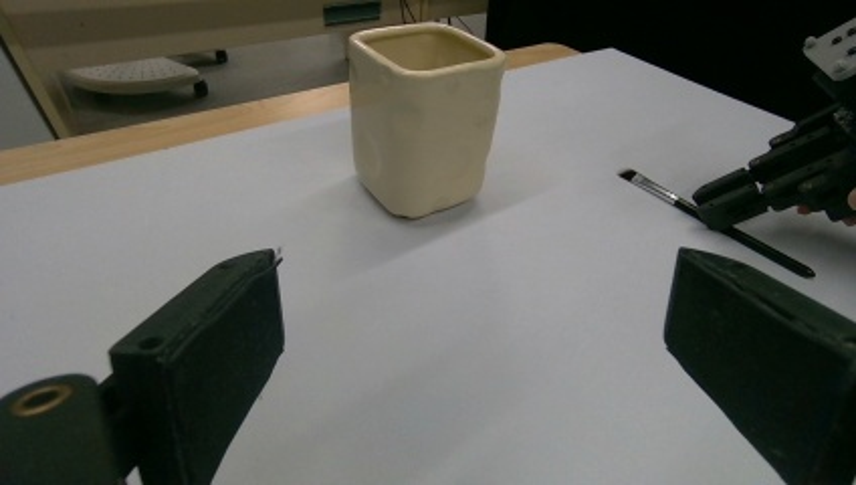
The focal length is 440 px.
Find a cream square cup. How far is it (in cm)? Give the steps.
Pixel: (441, 150)
Endpoints: (351, 123), (494, 116)
Apparent size = sqrt((494 - 351)**2 + (123 - 116)**2) = 143 px
Real size ~ 9.6 cm
Distance from the camera = focal length * real size / apparent size = 440 * 9.6 / 143 = 29.5 cm
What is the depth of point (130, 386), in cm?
5.9
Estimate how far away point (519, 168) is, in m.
0.376
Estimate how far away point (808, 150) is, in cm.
30.3
